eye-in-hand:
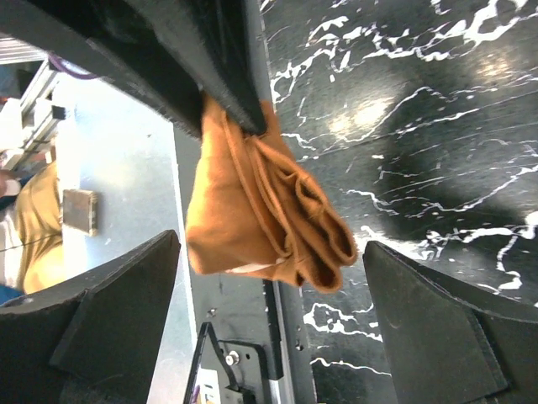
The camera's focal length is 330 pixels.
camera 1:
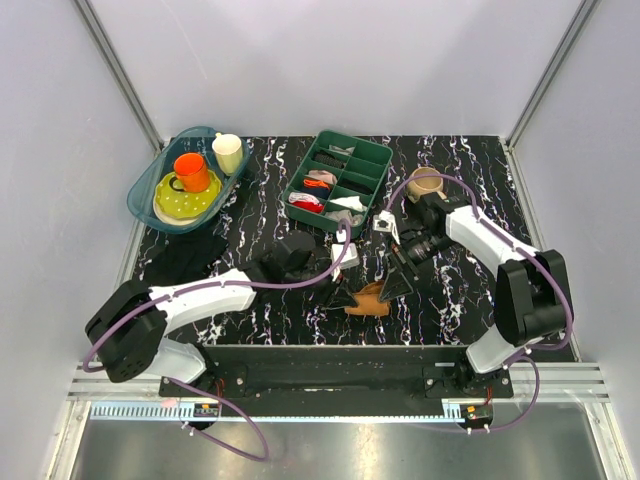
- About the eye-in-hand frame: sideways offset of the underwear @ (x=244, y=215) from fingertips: 0.01 meters left
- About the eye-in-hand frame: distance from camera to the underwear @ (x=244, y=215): 0.14 meters
